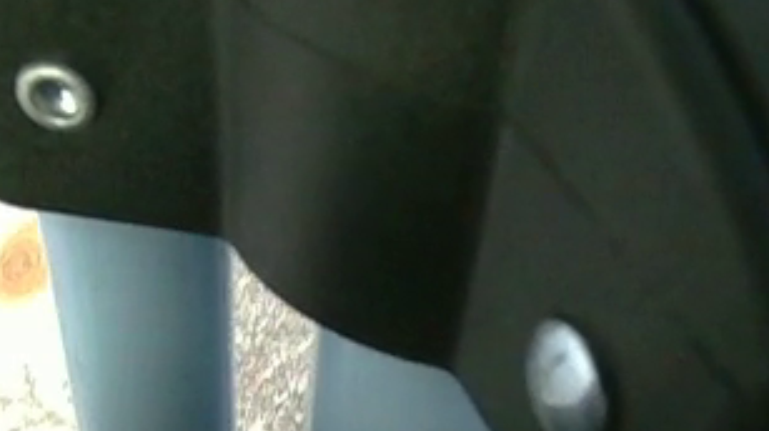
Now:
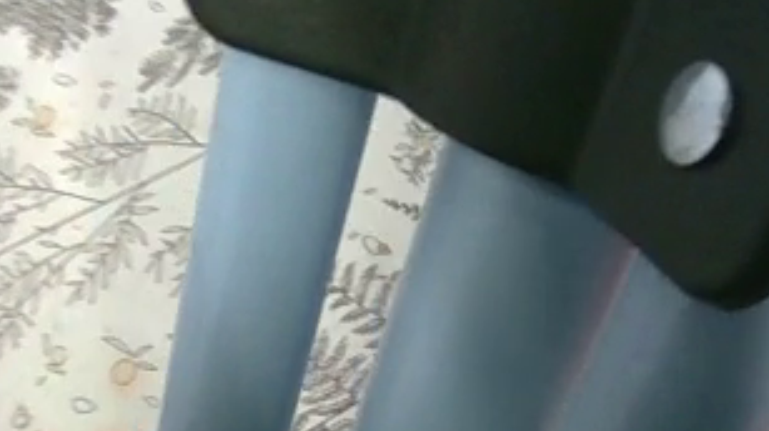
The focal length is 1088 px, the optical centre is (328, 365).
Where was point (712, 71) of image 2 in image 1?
moved
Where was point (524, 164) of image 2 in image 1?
moved
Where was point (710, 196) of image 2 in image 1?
on the gripper
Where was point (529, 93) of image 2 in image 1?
moved
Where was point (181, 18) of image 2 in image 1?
out of view
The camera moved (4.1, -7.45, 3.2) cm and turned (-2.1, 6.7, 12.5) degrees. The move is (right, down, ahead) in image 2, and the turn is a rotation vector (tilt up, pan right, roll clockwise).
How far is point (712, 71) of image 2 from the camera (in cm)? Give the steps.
Same point in image 1: it moved, so can't triangulate
Estimated depth ≈ 6.6 cm
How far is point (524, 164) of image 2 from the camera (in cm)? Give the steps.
Same point in image 1: it moved, so can't triangulate
Estimated depth ≈ 7.8 cm
